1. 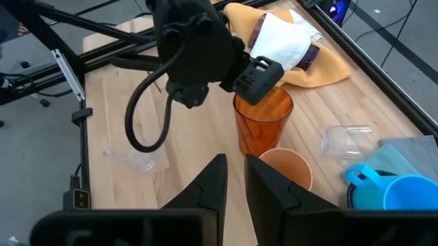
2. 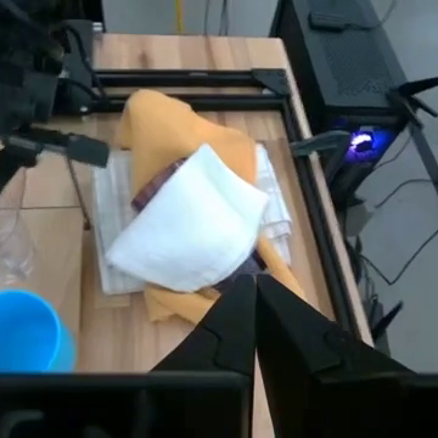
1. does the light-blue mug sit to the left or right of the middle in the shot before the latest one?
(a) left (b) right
(b) right
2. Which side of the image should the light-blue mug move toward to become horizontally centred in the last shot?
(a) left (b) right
(b) right
